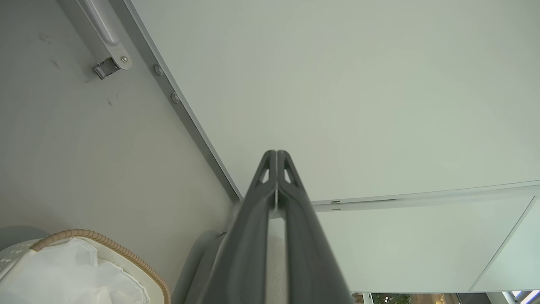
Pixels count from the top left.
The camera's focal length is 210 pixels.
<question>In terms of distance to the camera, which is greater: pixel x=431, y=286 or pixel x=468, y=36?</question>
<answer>pixel x=431, y=286</answer>
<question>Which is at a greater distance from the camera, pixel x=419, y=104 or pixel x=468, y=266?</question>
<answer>pixel x=468, y=266</answer>
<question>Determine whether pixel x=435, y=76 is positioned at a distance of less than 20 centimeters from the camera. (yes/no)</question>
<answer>No</answer>
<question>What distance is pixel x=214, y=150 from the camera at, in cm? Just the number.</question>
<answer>79.1</answer>
